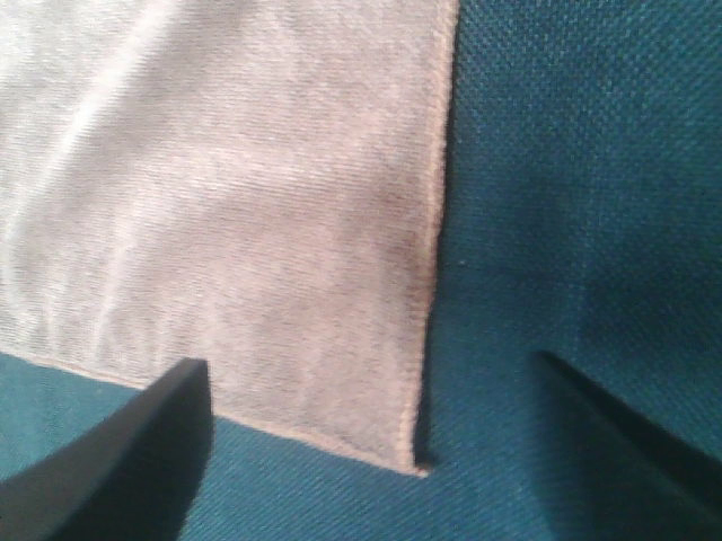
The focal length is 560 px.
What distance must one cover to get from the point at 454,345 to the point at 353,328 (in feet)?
0.106

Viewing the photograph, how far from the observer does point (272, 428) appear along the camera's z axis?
19.8cm

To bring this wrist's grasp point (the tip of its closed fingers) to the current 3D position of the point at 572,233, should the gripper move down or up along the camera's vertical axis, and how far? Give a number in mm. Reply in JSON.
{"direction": "up", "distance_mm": 36}

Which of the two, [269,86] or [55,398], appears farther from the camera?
[55,398]

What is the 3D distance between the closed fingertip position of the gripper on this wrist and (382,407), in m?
0.058

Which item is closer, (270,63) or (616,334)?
(616,334)

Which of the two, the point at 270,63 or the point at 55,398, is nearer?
the point at 270,63

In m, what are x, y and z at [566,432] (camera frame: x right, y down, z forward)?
(0.035, 0.031, 0.097)

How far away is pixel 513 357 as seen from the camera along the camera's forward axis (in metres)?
0.154

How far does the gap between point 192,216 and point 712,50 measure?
0.156 meters

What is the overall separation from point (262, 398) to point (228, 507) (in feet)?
0.170

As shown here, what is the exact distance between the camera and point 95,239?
0.718 ft

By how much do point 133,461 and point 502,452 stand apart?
110mm

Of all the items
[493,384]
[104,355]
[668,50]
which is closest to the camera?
[668,50]

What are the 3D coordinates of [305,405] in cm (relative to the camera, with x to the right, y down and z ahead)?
(-1.9, 5.2, 18.9)

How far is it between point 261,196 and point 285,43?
0.154ft

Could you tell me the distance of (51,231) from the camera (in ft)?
0.752

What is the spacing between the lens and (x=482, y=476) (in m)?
0.165

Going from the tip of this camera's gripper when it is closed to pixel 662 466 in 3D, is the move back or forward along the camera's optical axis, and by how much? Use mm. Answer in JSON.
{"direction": "back", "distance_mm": 45}

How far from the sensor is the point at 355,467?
7.28 inches

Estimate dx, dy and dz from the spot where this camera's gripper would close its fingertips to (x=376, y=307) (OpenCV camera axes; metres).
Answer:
(0.004, -0.014, 0.050)

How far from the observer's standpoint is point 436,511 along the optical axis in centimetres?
17.4

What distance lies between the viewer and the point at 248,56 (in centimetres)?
17.3

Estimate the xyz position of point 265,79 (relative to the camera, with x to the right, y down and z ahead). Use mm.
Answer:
(-29, -52, 172)

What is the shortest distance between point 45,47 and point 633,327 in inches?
8.57

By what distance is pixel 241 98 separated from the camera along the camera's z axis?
0.177 m

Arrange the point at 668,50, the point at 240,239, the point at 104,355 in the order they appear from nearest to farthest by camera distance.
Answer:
the point at 668,50 < the point at 240,239 < the point at 104,355
